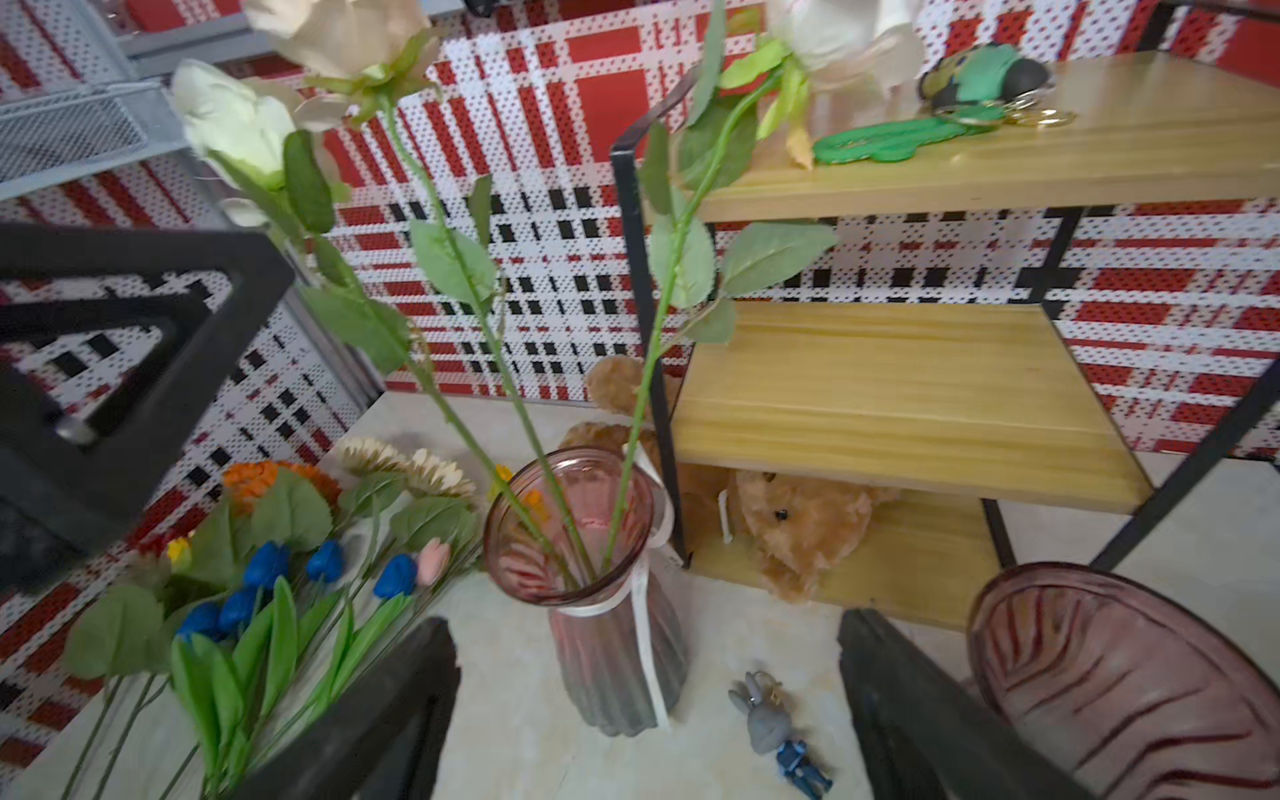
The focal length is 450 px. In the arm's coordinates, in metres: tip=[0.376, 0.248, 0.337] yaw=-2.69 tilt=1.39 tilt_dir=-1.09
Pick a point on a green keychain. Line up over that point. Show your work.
Green keychain: at (895, 141)
Where the gripper would land: below the image
Error right in the image ≈ 0.124 m
Error up in the image ≈ 0.191 m
Image right, in the arm's axes = (cos(yaw), sin(yaw)) = (cos(-2.69), sin(-2.69)) = (-0.900, -0.436)
Image up, in the arm's axes = (-sin(yaw), cos(yaw)) = (0.436, -0.900)
Move = error right × image right + error up × image up = 0.124 × (-0.900, -0.436) + 0.191 × (0.436, -0.900) = (-0.028, -0.226) m
Goal = tip + move = (0.376, 0.248) + (-0.028, -0.226) = (0.348, 0.022) m
Distance to move = √((-0.028)² + (-0.226)²) = 0.228 m
Lined up already (within 0.02 m)? 0.228 ≥ 0.02, so no
